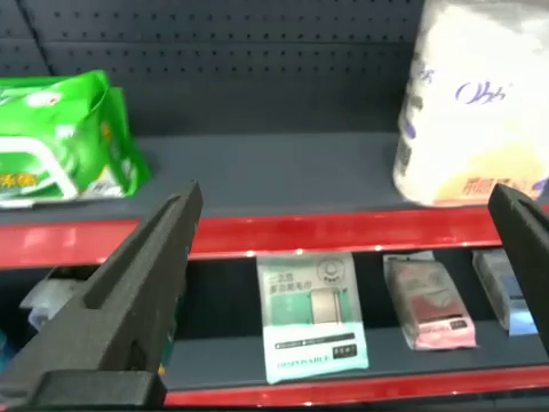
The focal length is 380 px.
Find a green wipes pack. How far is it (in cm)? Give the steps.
Pixel: (47, 150)
Edges: (45, 78), (52, 202)
Apparent span = √((52 − 45)² + (202 − 78)²) = 124 px
Actual span ≈ 10.3 cm
Distance from the camera = focal length × actual span / apparent span = 380 × 10.3 / 124 = 31.6 cm
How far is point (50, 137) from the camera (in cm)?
28.7
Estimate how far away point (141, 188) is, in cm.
36.2
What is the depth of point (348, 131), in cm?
46.1
